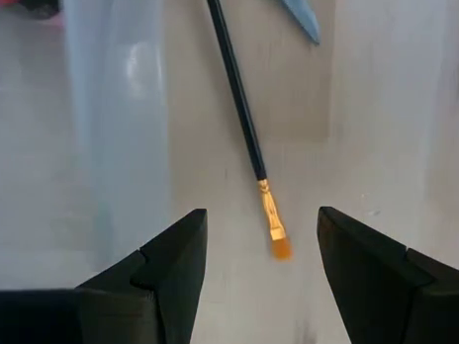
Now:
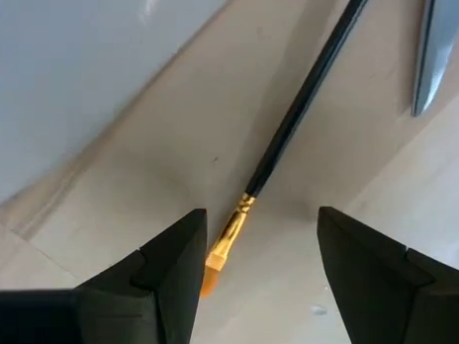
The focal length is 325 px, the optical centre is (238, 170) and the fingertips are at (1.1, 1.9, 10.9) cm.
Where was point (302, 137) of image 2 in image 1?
[261, 113]
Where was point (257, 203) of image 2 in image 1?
[270, 180]
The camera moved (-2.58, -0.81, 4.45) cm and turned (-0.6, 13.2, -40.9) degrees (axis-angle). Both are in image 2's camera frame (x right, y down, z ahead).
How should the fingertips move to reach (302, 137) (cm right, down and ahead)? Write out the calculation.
In image 1: (261, 113)
Lens distortion: small
With the camera's turn undone = (261, 113) rotated by (0.6, -13.2, 40.9) degrees = (225, 113)
Shift in x = 225 − 302 = -77 px
Pixels from centre = 225 − 238 = -13 px
Depth = (focal length × move right − pixels from centre × move ahead) ÷ shift = (325 × (-2.58) − (-13) × 4.45) ÷ (-77) = (-838.5 − (-57.85)) ÷ (-77) = -780.65 ÷ (-77) = 10.1 cm
Right of the camera = (x − centre x) × depth ÷ focal length = (302 − 238) × 10.1 ÷ 325 = 2.0 cm
Down from the camera = (y − centre y) × depth ÷ focal length = (137 − 170) × 10.1 ÷ 325 = -1.0 cm
From the fingertips = (right, down, depth) − fingertips = (2.0, -1.0, 10.1) − (1.1, 1.9, 10.9) = (0.9, -2.9, -0.8) cm
Between the fingers? no
